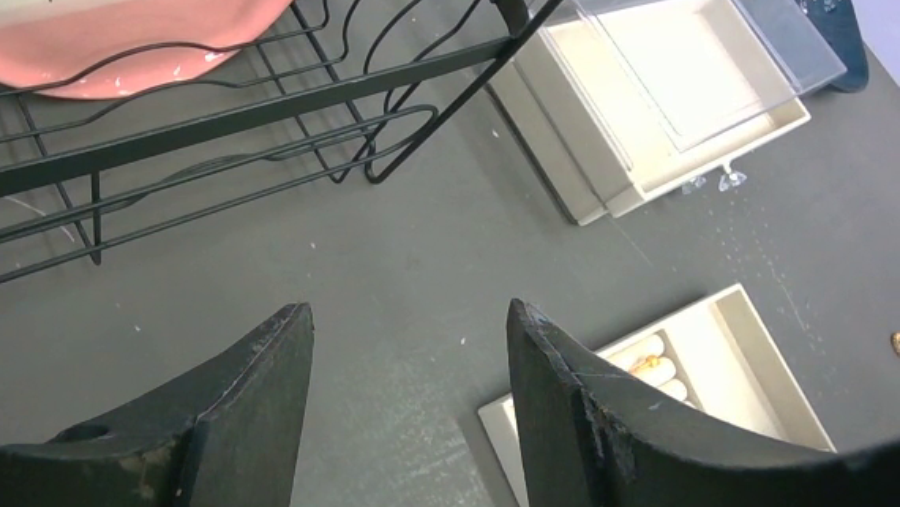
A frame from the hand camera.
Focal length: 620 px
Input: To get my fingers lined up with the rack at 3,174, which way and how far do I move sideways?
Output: 10.9 centimeters to the left
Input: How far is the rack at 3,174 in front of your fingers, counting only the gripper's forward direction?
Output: Approx. 3.7 centimeters
